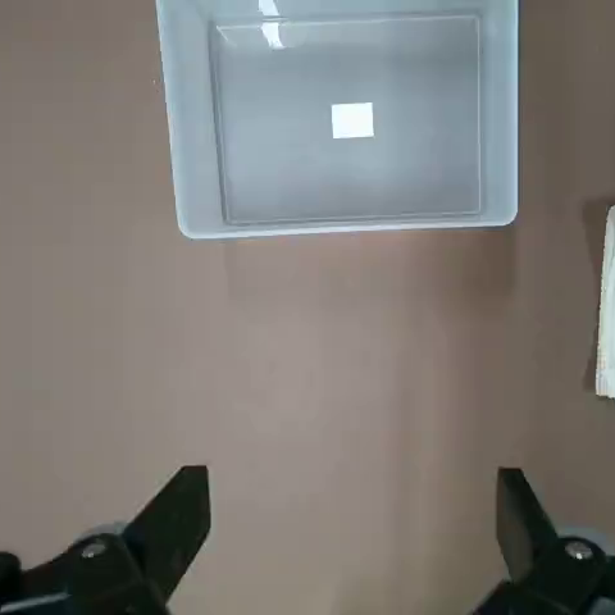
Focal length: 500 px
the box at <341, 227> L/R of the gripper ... left
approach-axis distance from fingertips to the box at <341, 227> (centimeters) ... 33.3
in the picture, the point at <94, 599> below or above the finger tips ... below
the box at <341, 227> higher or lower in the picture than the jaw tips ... higher
